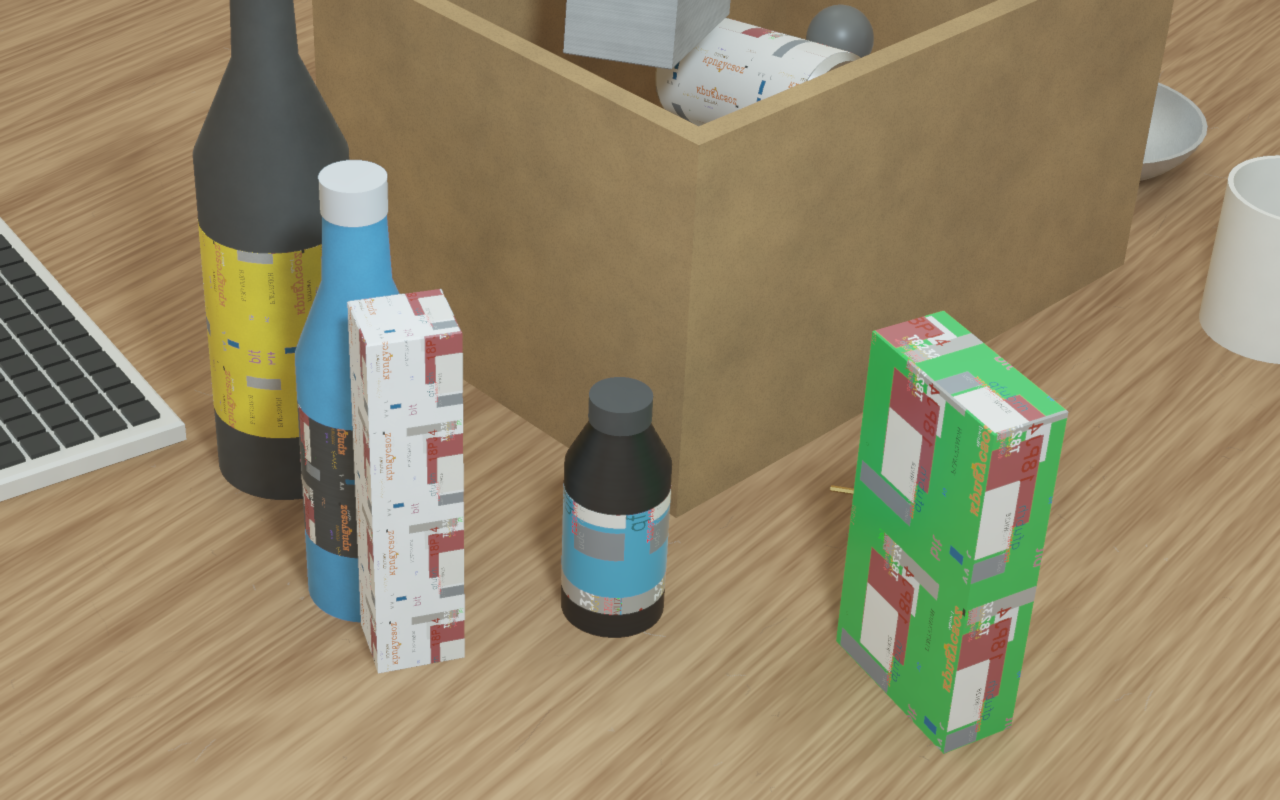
What's the depth to the box at (408, 477)? (Unit: cm) A rough figure will do. Don't use digits.
Ninety-eight centimetres.
The ball at (842, 30) nearer to the lens than the bottle at (616, 514)?
No.
Depth estimate for pixel (753, 7), please. (Unit: cm) A rough figure will do. Don't use digits.
One hundred forty-eight centimetres.
How far is pixel (1105, 256) from me, looking through this camera? (Unit: cm) A rough figure will do. Don't use digits.
One hundred thirty-seven centimetres.
Estimate how far from the lens pixel (954, 164) is. (Unit: cm) A rough figure will do. Don't use digits.
One hundred nineteen centimetres.
what depth is pixel (1070, 277) at
(Unit: cm) A rough figure will do. Don't use digits.
One hundred thirty-five centimetres.
How far away does pixel (85, 440) sit from the point where this was shot? (Unit: cm) A rough figure will do. Don't use digits.
One hundred sixteen centimetres.
If I drew a straight line from pixel (1105, 256) to the bottle at (616, 514), how long would it be? (Unit: cm) A rough figure will do. Don't use digits.
Forty-seven centimetres.
